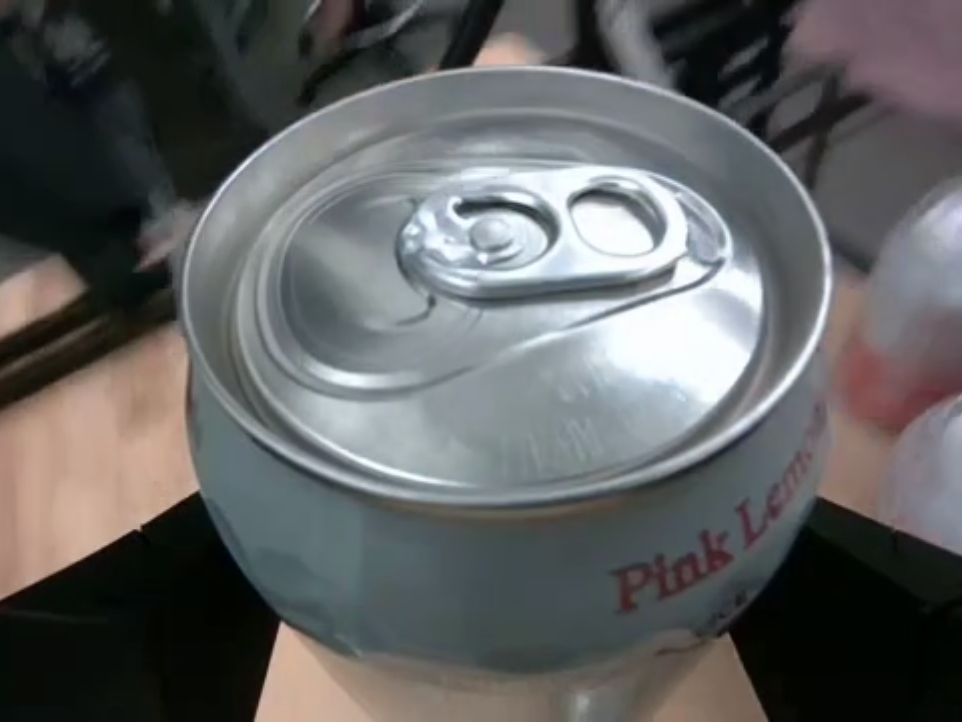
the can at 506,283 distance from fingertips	2.2 in
